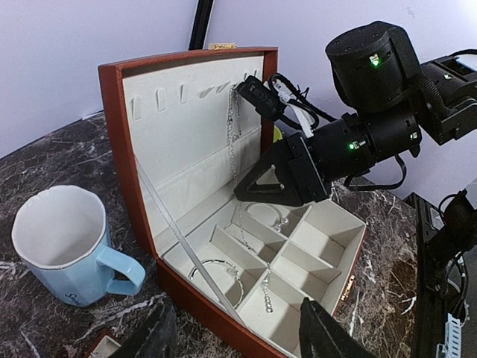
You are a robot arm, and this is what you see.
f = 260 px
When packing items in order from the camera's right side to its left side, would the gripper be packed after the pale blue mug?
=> no
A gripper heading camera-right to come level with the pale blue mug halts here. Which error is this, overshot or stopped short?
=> overshot
